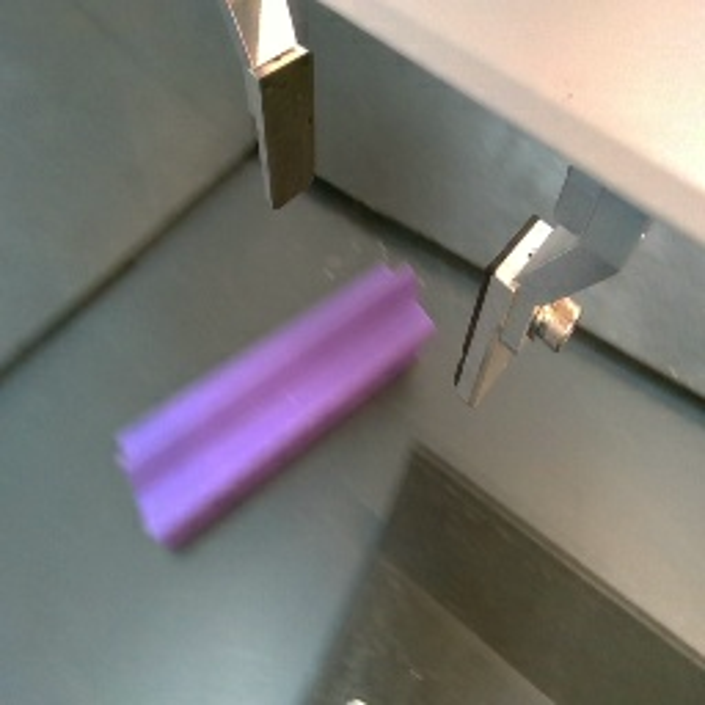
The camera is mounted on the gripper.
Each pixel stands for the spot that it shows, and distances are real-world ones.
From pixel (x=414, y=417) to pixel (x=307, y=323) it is 7 centimeters.
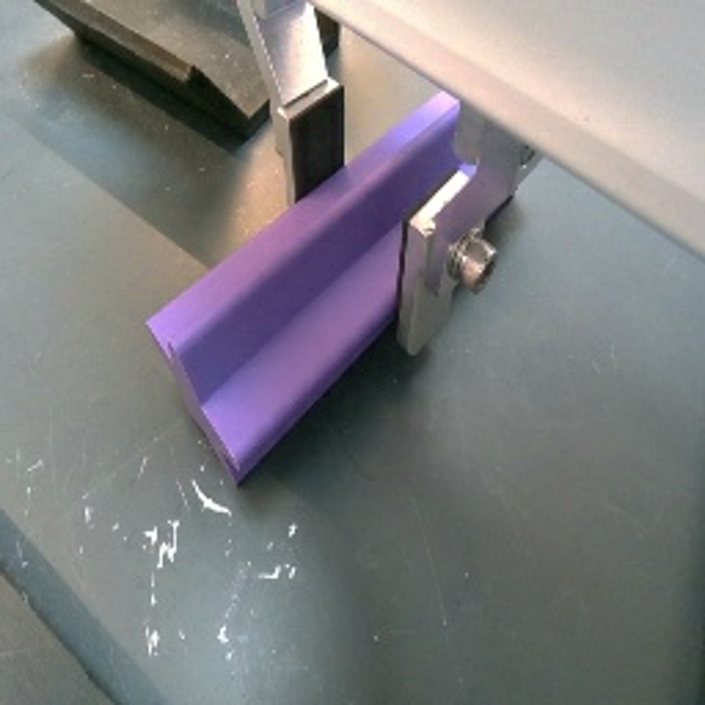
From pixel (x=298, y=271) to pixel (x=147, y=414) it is 6 centimeters.
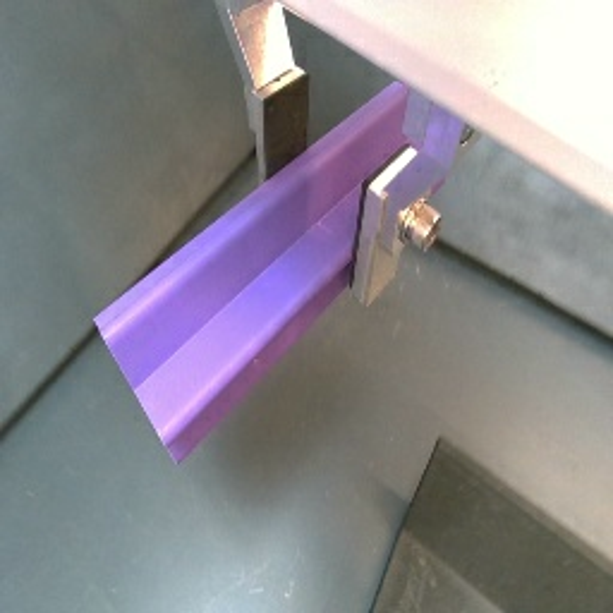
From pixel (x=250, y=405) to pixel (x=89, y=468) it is 9 centimeters.
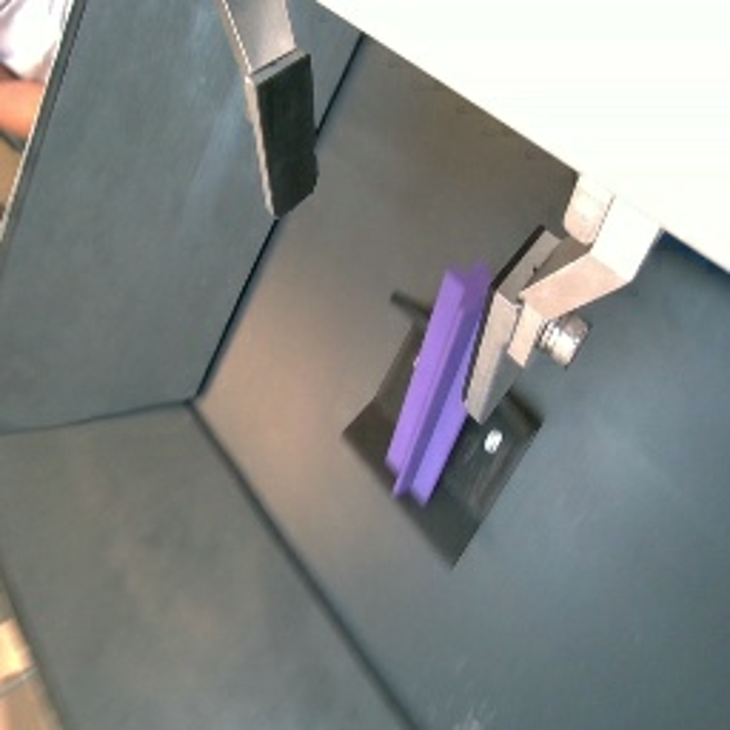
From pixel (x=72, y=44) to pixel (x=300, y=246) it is 23 centimeters.
